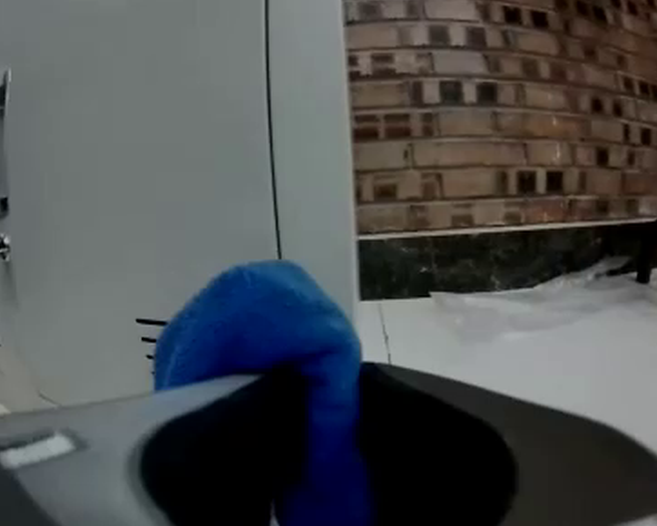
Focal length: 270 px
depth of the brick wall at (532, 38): 39 cm
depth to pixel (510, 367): 32 cm
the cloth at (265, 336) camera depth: 9 cm
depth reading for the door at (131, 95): 10 cm
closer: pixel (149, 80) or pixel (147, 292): pixel (149, 80)
